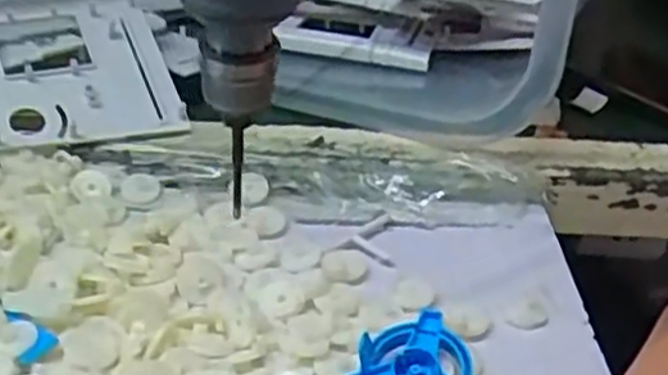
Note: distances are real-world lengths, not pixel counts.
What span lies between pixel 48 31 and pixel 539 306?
365 millimetres

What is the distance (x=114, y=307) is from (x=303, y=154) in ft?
0.601

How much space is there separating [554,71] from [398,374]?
22.9 centimetres

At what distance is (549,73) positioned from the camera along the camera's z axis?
518mm

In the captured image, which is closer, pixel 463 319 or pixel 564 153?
pixel 463 319

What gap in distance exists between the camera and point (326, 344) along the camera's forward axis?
0.401 meters

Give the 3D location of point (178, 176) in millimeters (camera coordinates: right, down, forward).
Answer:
(-96, -7, 526)

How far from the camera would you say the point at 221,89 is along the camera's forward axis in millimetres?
250

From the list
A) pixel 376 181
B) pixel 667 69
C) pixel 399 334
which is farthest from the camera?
pixel 667 69

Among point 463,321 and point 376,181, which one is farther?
point 376,181

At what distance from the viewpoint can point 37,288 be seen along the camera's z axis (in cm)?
39.9

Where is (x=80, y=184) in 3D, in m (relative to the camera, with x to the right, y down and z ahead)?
(-0.150, -0.002, 0.499)

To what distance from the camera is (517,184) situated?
524 millimetres

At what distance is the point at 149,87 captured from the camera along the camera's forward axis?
21.35 inches

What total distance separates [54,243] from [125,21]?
7.49 inches

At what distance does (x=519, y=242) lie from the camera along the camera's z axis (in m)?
0.492

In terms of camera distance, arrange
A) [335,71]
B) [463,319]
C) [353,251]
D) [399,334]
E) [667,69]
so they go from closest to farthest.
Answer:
[399,334] < [463,319] < [353,251] < [335,71] < [667,69]

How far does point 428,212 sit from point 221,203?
12.3cm

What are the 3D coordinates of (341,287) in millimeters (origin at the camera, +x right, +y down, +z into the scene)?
(4, 51, 441)

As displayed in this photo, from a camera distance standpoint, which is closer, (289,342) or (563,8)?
(289,342)

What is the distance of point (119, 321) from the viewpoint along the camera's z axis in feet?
1.278

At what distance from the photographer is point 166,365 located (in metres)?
0.370

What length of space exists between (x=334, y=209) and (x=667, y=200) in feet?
0.696
